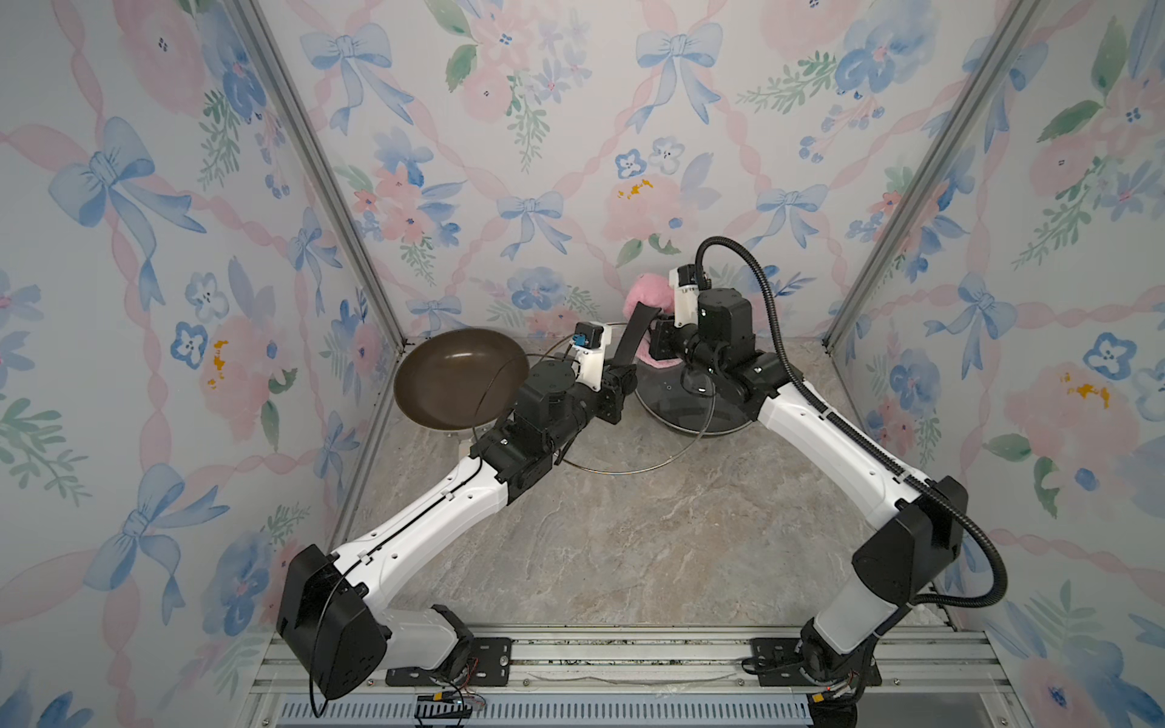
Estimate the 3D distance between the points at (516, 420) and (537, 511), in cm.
42.0
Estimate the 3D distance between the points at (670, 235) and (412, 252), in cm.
60.0
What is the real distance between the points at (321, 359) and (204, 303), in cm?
30.8
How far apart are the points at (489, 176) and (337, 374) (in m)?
0.54
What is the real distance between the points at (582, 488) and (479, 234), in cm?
61.5
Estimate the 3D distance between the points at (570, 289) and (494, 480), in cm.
73.4
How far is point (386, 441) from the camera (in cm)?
104.5
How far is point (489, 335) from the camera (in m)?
1.17
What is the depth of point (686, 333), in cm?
68.0
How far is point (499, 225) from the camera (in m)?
1.01
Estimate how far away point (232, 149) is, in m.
0.69
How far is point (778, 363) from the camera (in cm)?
58.1
